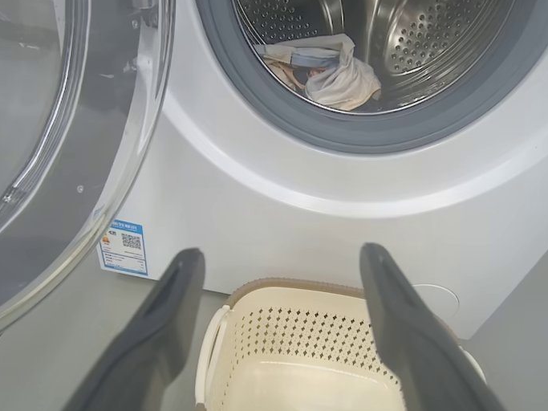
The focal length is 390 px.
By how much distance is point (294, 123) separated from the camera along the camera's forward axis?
1.356 ft

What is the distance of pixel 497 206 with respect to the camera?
1.372ft

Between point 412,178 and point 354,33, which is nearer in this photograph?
point 412,178

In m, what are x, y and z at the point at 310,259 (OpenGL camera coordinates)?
(0.048, -0.070, -0.512)

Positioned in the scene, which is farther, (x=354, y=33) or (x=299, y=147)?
(x=354, y=33)

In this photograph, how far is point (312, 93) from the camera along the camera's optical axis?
1.579ft

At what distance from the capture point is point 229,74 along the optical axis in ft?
1.263

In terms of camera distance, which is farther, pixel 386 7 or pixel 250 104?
pixel 386 7

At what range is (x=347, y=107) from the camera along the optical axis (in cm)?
48.9

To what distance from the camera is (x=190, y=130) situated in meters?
0.419

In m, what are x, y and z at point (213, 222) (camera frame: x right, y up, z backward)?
(-0.074, -0.022, -0.493)

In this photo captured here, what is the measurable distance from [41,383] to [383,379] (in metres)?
0.421

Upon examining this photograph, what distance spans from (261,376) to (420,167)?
1.085 ft

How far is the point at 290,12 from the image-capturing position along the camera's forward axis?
62.9cm

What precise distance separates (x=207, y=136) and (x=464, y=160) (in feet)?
0.909

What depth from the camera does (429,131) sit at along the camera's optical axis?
1.281 ft

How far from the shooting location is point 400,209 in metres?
0.445

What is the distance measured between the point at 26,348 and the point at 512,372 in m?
0.660

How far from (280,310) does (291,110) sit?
0.244 metres

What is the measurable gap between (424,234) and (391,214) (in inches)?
1.95

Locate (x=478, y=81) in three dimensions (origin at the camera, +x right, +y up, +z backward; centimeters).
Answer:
(19.8, 12.0, -36.5)
